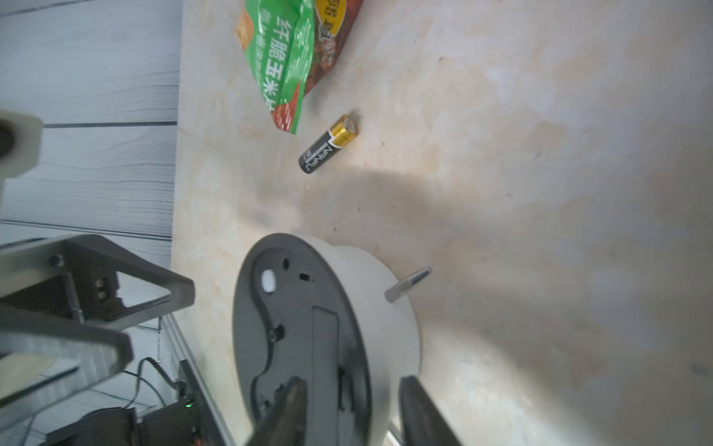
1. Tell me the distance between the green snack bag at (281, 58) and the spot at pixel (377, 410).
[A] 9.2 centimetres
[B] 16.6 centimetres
[B] 16.6 centimetres
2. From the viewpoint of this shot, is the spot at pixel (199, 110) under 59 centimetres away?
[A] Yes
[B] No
[A] Yes
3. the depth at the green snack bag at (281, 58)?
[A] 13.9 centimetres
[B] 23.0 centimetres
[A] 13.9 centimetres
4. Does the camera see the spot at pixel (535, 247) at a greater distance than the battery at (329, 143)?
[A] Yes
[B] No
[B] No
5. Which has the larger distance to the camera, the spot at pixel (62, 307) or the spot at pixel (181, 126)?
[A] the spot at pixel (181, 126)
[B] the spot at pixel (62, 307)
[A] the spot at pixel (181, 126)
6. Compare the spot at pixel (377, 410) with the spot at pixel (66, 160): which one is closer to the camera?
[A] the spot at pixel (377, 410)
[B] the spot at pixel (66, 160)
[A] the spot at pixel (377, 410)
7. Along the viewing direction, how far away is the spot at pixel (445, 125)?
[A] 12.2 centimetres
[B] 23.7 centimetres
[A] 12.2 centimetres
